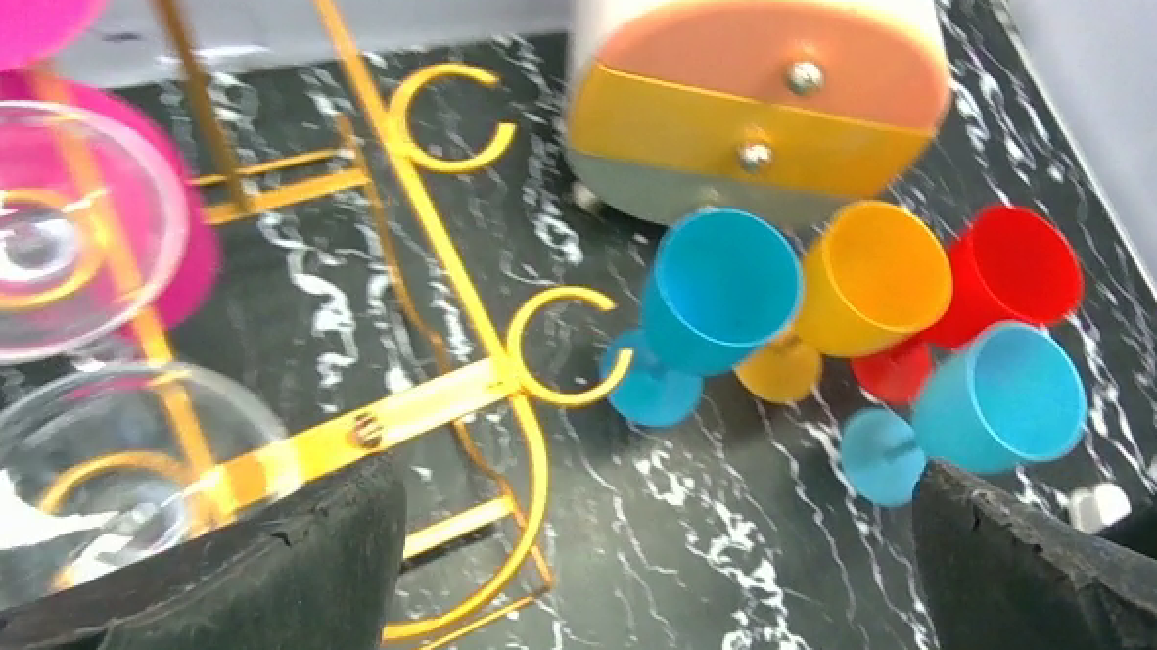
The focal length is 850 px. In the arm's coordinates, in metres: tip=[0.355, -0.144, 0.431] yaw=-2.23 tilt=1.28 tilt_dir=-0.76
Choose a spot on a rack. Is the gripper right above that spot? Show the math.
Rack: pixel (492, 382)
Spot straight below the gripper: (453, 642)
Error right in the picture ≈ -0.021 m (measured parallel to the ground, though from here the point appears right of the landing spot)
Error up in the picture ≈ 0.044 m
Picture right, in the arm's axes = (cos(yaw), sin(yaw)) = (cos(-2.23), sin(-2.23)) = (-0.612, -0.790)
Picture up, in the arm's axes = (-sin(yaw), cos(yaw)) = (0.790, -0.612)
Move = error right × picture right + error up × picture up = -0.021 × (-0.612, -0.790) + 0.044 × (0.790, -0.612) = (0.048, -0.010) m
Target = tip + move = (0.355, -0.144) + (0.048, -0.010) = (0.403, -0.154) m
Distance to move = √(0.048² + (-0.010)²) = 0.049 m
Lined up (within 0.02 m)? 0.049 ≥ 0.02, so no
